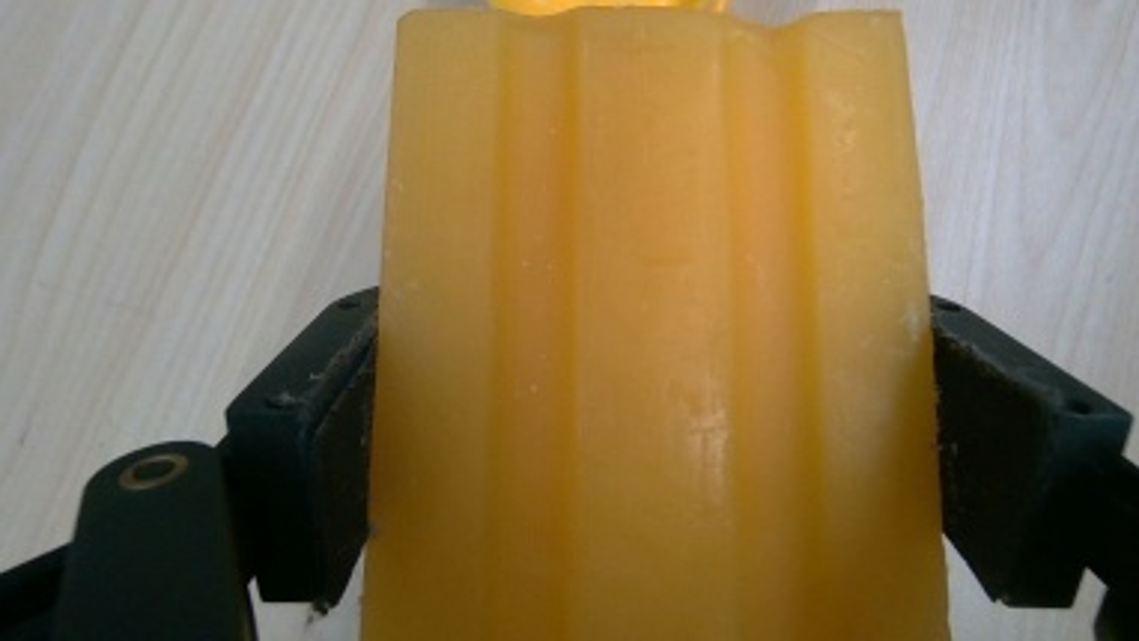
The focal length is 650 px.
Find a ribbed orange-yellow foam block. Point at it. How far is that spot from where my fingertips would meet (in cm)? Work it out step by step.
Where the fingertips would meet: at (636, 326), depth ≈ 11.4 cm
Ribbed orange-yellow foam block: at (654, 457), depth ≈ 7.3 cm
Ahead = object depth - fingertip depth = 7.3 - 11.4 = -4.1 cm
Right of the fingertips ≈ -0.1 cm
Down from the fingertips ≈ 1.2 cm
Total distance = √(ahead² + right² + down²) = √((-4.1)² + (-0.1)² + 1.2²) = 4.3 cm
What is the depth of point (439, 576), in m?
0.07
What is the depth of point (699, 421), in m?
0.07
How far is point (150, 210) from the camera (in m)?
0.21
